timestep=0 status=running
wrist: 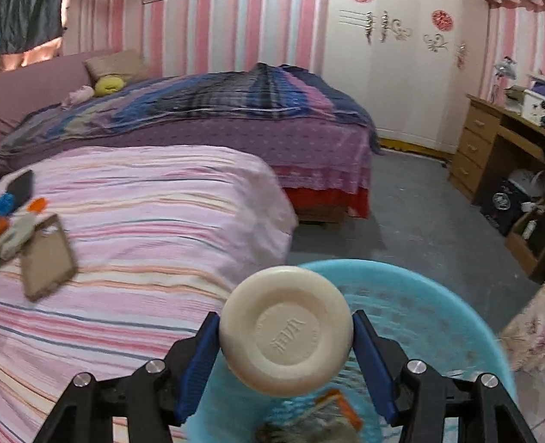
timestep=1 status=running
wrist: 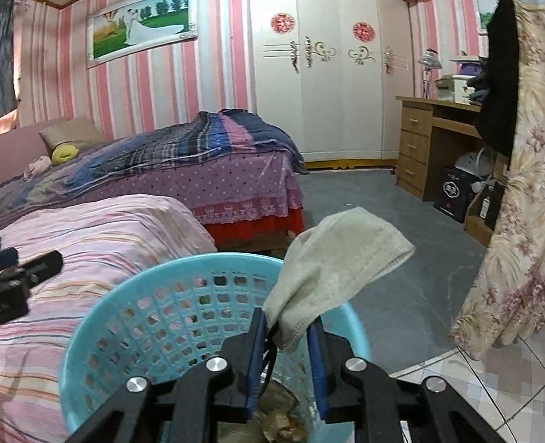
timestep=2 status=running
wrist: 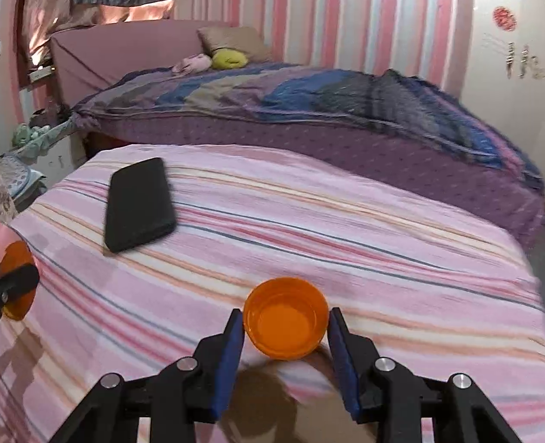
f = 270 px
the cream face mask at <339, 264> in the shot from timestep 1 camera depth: 10 cm
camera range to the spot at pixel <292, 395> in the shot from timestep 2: 13 cm
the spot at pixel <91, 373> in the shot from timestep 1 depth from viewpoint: 16 cm
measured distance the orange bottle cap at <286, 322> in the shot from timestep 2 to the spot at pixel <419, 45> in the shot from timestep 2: 272 cm
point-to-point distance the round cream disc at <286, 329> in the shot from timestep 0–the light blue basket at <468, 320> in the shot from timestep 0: 19 cm
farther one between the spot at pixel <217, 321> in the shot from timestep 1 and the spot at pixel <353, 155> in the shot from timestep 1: The spot at pixel <353, 155> in the shot from timestep 1
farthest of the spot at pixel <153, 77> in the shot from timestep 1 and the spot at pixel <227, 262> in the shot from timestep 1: The spot at pixel <153, 77> in the shot from timestep 1
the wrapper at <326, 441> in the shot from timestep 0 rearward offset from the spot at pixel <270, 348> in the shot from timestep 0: 14 cm
